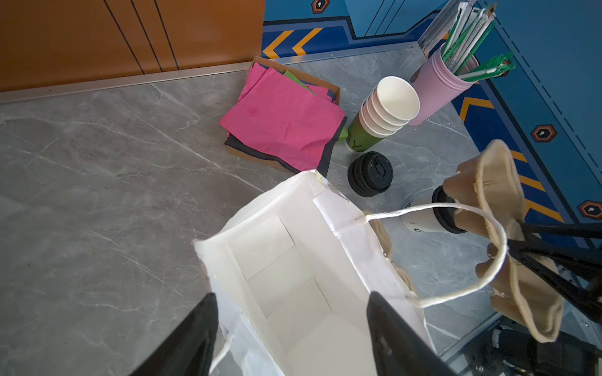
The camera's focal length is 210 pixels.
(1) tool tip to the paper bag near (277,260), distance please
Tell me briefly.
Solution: approx 330 mm
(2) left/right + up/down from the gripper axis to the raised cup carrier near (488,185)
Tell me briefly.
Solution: Shift 242 mm to the right and 30 mm down.
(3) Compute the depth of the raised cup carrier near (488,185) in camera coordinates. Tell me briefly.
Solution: I'd say 258 mm.
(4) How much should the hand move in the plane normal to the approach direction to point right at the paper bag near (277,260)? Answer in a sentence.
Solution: The gripper should go 28 mm to the left and 221 mm down.
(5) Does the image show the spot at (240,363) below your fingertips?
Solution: Yes.
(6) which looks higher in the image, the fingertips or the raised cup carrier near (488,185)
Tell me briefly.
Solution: The raised cup carrier near (488,185) is higher in the image.
